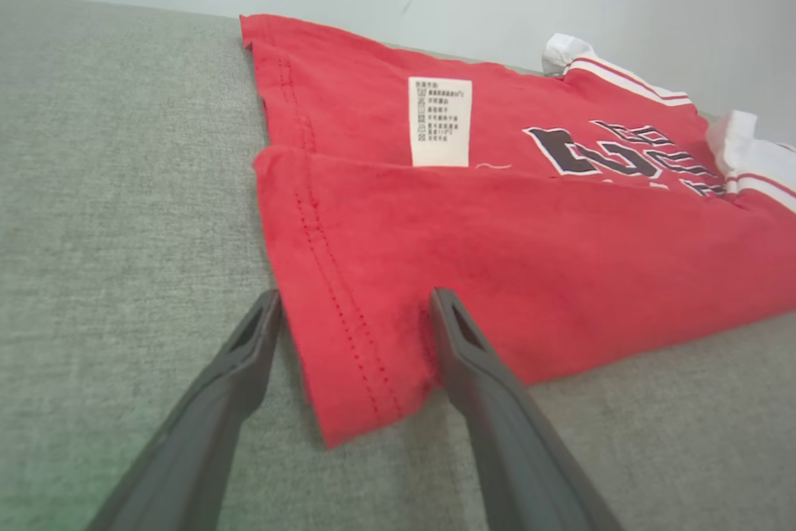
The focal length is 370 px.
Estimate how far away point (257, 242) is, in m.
0.122
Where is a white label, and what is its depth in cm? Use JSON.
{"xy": [440, 96], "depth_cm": 14.7}
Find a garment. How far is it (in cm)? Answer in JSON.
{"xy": [610, 256], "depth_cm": 15.6}
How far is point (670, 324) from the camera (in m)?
0.147
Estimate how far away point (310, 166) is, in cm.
14.1
